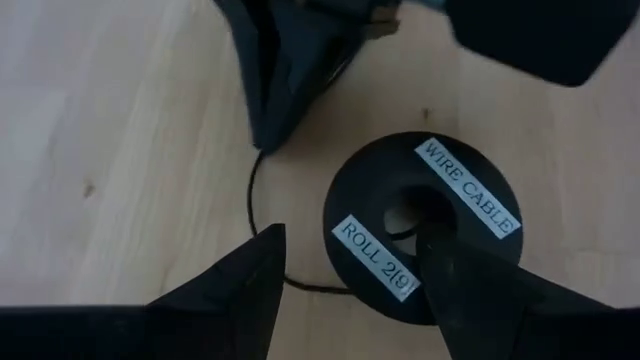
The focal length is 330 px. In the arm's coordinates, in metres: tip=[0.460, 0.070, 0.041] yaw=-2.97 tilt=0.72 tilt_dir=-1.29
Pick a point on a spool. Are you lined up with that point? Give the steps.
Spool: at (360, 190)
Where the gripper would land, going straight down: (352, 239)
Gap right in the image ≈ 0.004 m
Gap up in the image ≈ 0.017 m
Image right, in the arm's axes = (cos(yaw), sin(yaw)) = (cos(-2.97), sin(-2.97)) = (-0.985, -0.171)
Image up, in the arm's axes = (-sin(yaw), cos(yaw)) = (0.171, -0.985)
Move = gap right × image right + gap up × image up = 0.004 × (-0.985, -0.171) + 0.017 × (0.171, -0.985) = (-0.001, -0.017) m
Target = tip + move = (0.460, 0.070) + (-0.001, -0.017) = (0.459, 0.053) m
Distance to move = √((-0.001)² + (-0.017)²) = 0.017 m
Lined up (within 0.02 m)? 0.017 < 0.02, so yes
